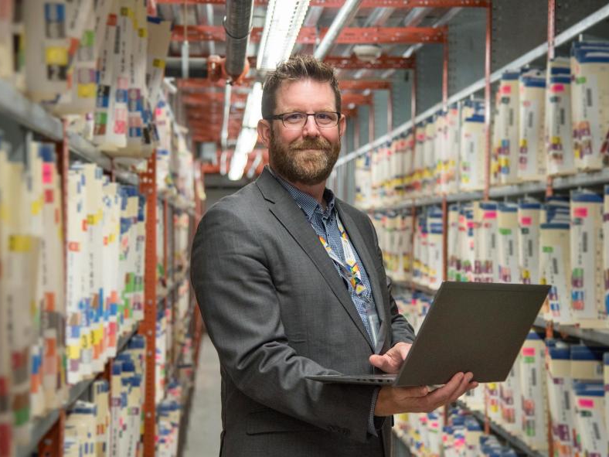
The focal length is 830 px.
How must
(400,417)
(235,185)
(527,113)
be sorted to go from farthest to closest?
(235,185) → (400,417) → (527,113)

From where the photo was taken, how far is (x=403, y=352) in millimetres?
2132

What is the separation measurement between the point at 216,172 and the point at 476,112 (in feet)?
54.4

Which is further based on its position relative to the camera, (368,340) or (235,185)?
(235,185)

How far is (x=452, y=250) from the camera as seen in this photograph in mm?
4981

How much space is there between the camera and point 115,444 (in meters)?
2.93

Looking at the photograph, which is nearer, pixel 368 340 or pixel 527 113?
pixel 368 340

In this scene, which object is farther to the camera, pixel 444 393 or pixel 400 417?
pixel 400 417

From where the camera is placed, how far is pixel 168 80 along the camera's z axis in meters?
7.03

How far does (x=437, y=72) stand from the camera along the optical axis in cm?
691

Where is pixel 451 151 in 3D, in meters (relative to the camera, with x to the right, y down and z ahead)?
(0.89, -0.47, 5.02)

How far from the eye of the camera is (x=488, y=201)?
428cm

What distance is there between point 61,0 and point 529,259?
8.47 ft

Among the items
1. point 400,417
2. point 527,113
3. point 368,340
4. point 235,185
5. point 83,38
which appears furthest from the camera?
point 235,185

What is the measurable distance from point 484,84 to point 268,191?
8.40 ft

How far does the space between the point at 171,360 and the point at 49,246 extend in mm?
4641

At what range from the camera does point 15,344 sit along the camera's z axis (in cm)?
130

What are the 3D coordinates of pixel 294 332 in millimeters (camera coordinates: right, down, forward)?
(-25, 270, 2173)

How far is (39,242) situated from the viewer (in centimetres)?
144

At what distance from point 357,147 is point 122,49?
327 inches

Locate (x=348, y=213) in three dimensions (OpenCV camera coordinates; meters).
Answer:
(0.14, -0.05, 2.60)

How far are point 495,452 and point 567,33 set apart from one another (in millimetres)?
1992

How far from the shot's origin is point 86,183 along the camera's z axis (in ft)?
6.87
